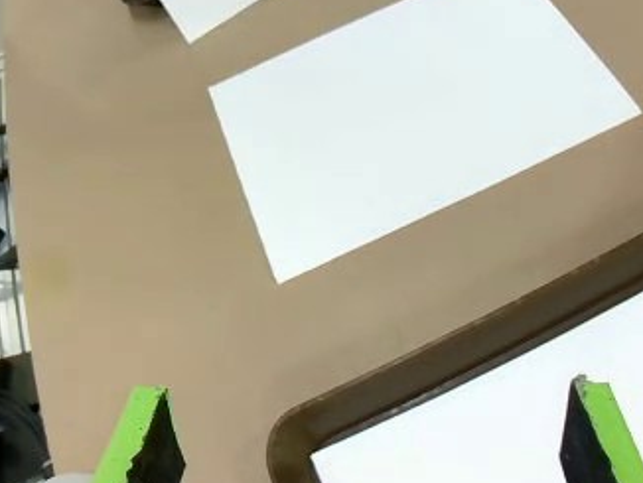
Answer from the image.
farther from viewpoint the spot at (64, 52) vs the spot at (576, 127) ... spot at (64, 52)
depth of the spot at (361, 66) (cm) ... 56.7
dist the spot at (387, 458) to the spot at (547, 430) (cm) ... 9.6
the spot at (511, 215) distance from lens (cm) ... 46.9
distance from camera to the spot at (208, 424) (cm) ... 46.0
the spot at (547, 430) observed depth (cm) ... 39.1
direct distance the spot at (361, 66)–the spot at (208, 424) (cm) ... 30.7
